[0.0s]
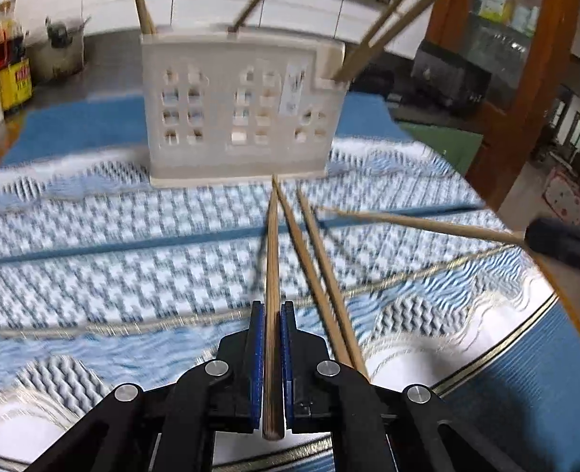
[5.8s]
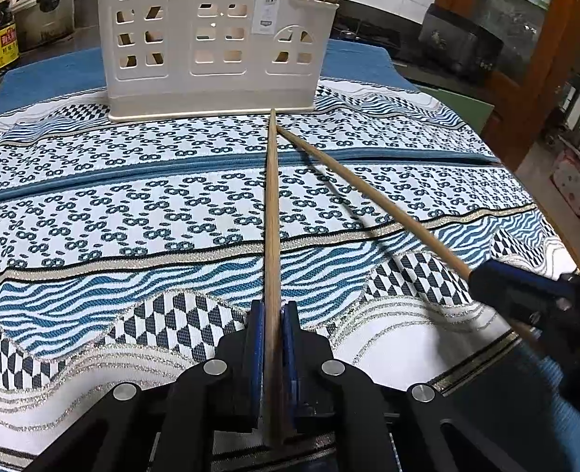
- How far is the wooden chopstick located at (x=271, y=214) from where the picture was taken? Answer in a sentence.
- The camera sees the wooden chopstick located at (x=271, y=214) at a depth of 16.0 centimetres.
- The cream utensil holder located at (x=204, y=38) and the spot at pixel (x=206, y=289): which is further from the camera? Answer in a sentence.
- As for the cream utensil holder located at (x=204, y=38) and the spot at pixel (x=206, y=289), the farther away is the cream utensil holder located at (x=204, y=38).
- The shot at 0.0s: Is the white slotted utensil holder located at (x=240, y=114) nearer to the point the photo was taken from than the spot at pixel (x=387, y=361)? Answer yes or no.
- no
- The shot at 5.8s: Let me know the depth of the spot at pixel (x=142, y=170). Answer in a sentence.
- The depth of the spot at pixel (x=142, y=170) is 17.1 centimetres.
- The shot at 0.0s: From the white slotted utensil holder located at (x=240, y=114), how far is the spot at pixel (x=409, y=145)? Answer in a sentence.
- Measured point to point, the white slotted utensil holder located at (x=240, y=114) and the spot at pixel (x=409, y=145) are 32.7 centimetres apart.
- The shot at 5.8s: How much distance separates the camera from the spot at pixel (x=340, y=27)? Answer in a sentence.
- The camera sees the spot at pixel (x=340, y=27) at a depth of 77.5 centimetres.
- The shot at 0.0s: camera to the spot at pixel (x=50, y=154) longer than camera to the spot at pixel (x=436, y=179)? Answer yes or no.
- no
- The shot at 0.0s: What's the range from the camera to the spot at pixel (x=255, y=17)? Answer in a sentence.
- The photo places the spot at pixel (x=255, y=17) at a depth of 86.0 centimetres.
